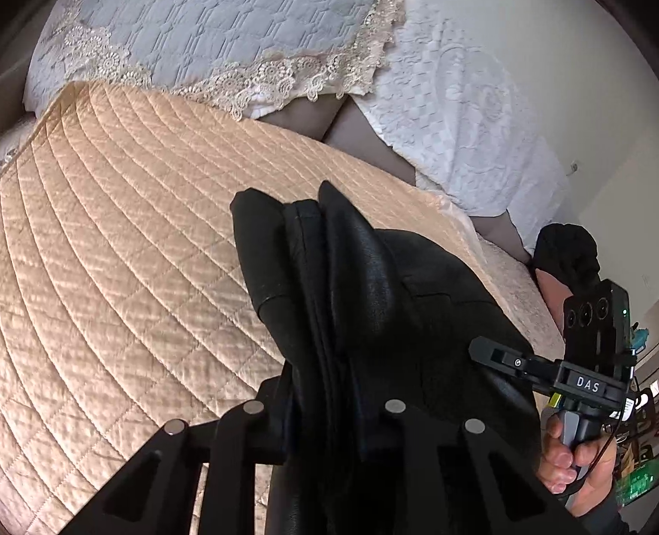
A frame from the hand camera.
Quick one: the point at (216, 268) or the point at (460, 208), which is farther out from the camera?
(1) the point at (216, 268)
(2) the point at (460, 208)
2
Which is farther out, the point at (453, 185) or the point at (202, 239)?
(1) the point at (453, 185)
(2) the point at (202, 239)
1
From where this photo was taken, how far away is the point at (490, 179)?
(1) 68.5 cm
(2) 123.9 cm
1
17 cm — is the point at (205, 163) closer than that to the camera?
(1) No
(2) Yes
1
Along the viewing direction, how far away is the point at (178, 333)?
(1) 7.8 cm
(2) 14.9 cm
2
